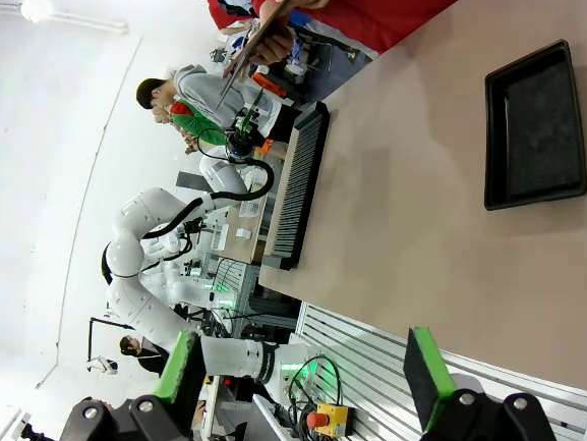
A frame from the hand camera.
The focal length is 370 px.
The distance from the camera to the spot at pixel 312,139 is 102 centimeters.
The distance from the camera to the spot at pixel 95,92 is 468 centimeters.
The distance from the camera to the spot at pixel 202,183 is 255 centimeters.
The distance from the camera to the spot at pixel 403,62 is 70 centimeters.
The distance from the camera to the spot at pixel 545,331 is 30 centimeters.
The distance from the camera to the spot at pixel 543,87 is 34 centimeters.
